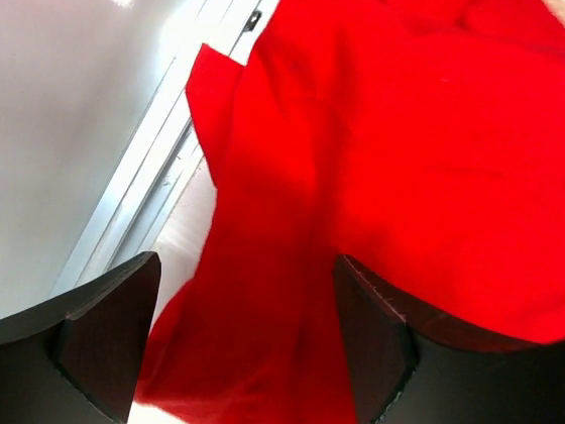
Q1. Calculate the distance from point (440, 386) to point (500, 73). Report lengths in m. Digits only.
A1. 0.135

Q2. camera to point (401, 362) distance pls
Report lengths in m. Digits only.
A2. 0.079

Q3. Distance of point (500, 73) from camera < 0.3 m? Answer yes or no.
A3. yes

Q4. Relative to the camera, is point (93, 344) farther off than point (255, 153)? Answer yes or no.
A4. no

Q5. Okay, point (309, 329) versus point (435, 415): which one's closer to the camera?
A5. point (435, 415)

Q6. What's the distance to point (440, 386) from the camera position? Report lengths in m. Digits only.
A6. 0.063

